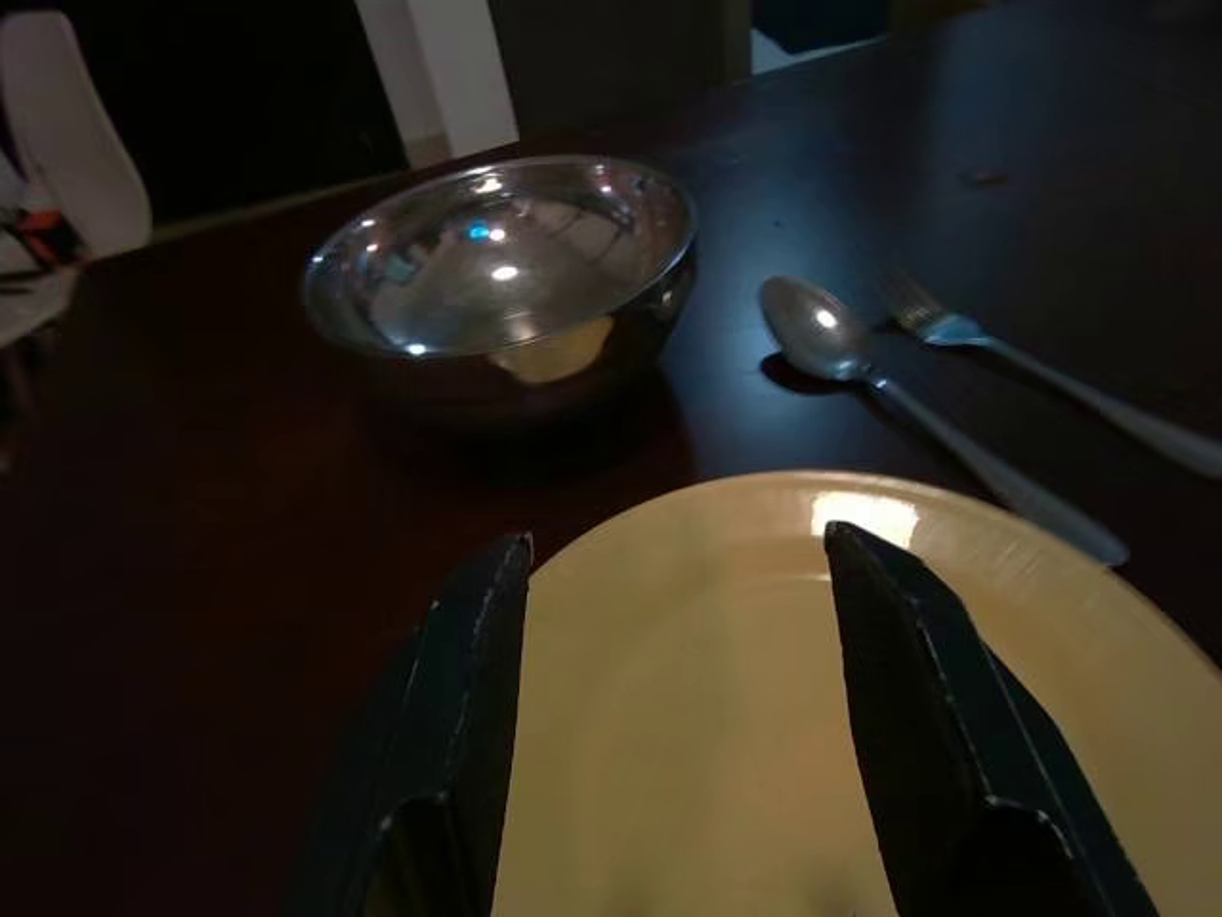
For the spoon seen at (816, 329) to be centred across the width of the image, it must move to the left.
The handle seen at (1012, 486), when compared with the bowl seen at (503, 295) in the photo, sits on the right.
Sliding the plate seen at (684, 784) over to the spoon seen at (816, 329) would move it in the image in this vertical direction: up.
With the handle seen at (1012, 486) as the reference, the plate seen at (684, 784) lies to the left in the picture.
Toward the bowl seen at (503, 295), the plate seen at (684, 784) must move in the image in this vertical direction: up.
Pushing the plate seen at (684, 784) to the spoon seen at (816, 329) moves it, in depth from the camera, farther
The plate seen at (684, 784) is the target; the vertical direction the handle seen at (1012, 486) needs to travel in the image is down.
